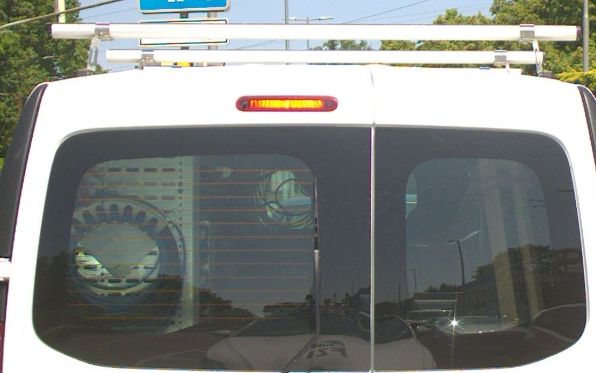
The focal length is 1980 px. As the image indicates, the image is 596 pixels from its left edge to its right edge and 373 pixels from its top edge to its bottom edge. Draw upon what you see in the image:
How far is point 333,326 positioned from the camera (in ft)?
14.4

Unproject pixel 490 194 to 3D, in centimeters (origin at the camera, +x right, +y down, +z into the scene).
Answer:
(46, 2, 477)

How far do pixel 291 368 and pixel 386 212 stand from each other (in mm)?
415

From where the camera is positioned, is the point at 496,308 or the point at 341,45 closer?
the point at 341,45

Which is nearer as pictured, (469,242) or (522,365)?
(522,365)

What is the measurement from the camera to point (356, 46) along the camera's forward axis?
15.4ft

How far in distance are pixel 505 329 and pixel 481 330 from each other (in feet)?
0.65

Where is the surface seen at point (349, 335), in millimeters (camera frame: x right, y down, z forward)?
(113, 324, 4361)

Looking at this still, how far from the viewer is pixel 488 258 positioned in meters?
5.16

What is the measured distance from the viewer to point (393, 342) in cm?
436

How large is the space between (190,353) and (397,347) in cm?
50

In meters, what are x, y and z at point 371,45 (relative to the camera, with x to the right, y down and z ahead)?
(0.17, -0.33, 4.67)

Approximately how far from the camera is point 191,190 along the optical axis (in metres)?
4.85

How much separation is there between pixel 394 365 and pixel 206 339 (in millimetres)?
635

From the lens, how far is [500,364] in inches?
171

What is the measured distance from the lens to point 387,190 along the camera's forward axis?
176 inches

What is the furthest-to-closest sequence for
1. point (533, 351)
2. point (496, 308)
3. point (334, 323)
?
point (496, 308), point (533, 351), point (334, 323)

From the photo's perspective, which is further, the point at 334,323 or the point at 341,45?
the point at 341,45

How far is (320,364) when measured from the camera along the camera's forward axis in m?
4.30

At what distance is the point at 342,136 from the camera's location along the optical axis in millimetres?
4443

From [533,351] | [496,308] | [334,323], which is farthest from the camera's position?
[496,308]

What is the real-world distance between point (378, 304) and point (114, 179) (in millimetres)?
656

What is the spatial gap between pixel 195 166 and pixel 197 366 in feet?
1.53
